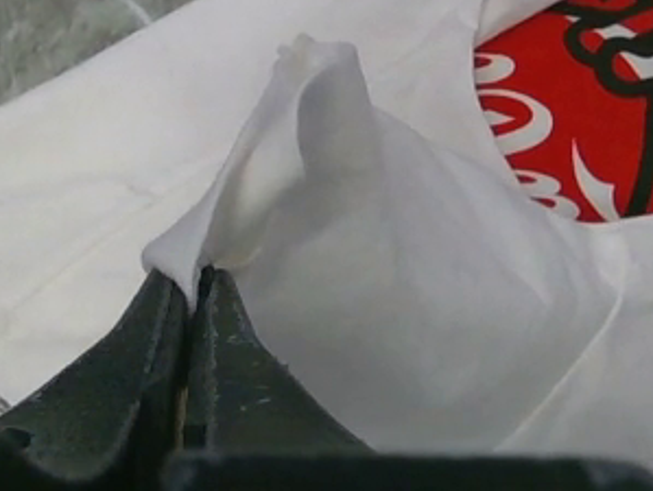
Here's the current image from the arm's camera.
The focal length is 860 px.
pixel (540, 110) distance from lens:
0.379 m
pixel (114, 81) camera range:
0.374 m
real distance pixel (143, 295) to pixel (86, 88):
0.271 m
pixel (295, 223) / pixel (422, 49) distance:
0.224 m
farther from lens, pixel (422, 49) or pixel (295, 223):
Pixel (422, 49)
